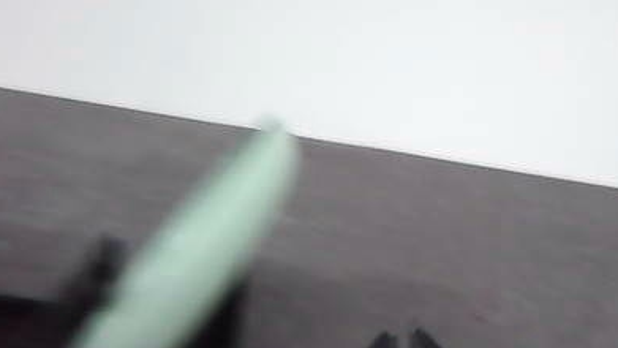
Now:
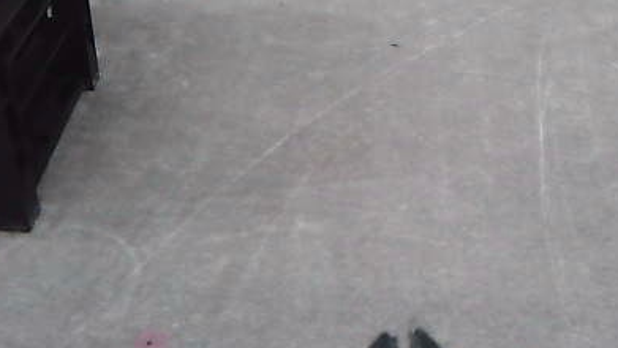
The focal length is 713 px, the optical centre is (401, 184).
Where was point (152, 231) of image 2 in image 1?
out of view
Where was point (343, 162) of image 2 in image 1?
out of view
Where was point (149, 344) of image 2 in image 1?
out of view
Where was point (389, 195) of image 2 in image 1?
out of view
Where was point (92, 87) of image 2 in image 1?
out of view
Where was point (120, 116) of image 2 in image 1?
out of view
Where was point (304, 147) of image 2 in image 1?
out of view
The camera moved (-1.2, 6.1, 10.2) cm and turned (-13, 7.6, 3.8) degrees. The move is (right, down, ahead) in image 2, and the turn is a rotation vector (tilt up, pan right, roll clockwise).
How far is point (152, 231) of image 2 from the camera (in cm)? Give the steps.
In image 1: out of view, so can't triangulate
Estimated depth ≈ 28.6 cm
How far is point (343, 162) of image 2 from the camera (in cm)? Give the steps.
In image 1: out of view, so can't triangulate
Estimated depth ≈ 34.2 cm
